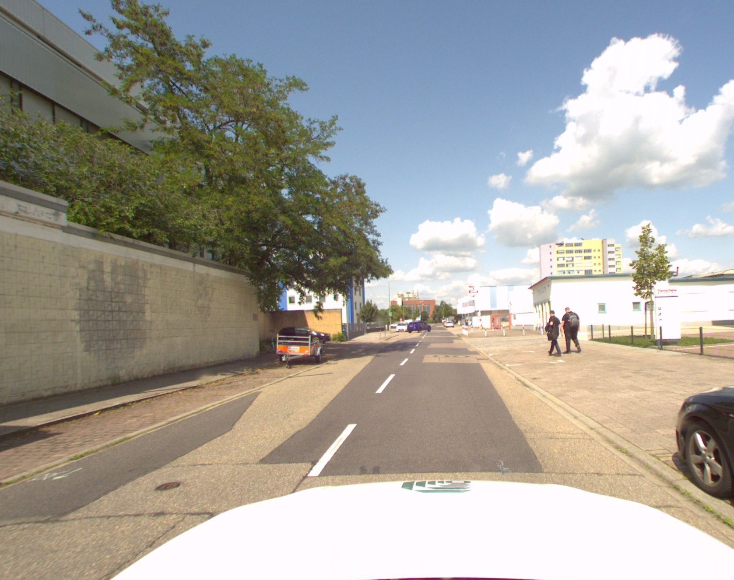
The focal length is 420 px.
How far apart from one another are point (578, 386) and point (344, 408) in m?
5.13

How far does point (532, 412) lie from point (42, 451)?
7287 mm

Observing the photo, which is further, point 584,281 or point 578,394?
point 584,281

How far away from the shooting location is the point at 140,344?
13383 mm

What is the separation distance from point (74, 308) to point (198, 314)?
202 inches

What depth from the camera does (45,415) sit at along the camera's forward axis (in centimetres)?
880

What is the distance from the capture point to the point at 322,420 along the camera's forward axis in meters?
6.86

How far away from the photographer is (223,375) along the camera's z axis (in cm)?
1500

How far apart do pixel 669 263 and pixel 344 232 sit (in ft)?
50.0

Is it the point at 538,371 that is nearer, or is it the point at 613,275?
the point at 538,371

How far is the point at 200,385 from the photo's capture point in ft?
41.9

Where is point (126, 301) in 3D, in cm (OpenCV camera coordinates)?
(-655, 36, 1303)

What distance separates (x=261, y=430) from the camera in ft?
21.5

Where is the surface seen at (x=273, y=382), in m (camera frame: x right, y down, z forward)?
(-2.70, 2.77, 13.24)

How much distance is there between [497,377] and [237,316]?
479 inches

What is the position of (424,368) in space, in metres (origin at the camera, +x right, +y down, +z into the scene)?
(1.99, 2.60, 13.95)

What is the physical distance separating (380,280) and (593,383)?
16.7 meters

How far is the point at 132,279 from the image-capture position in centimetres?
1329

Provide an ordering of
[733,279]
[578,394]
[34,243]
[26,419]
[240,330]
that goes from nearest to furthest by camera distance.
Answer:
[578,394], [26,419], [34,243], [240,330], [733,279]

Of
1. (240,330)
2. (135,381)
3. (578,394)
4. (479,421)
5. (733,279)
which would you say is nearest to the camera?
(479,421)

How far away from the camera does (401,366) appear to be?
1506 cm

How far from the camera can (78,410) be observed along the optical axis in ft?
30.3

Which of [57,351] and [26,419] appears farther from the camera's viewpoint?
[57,351]
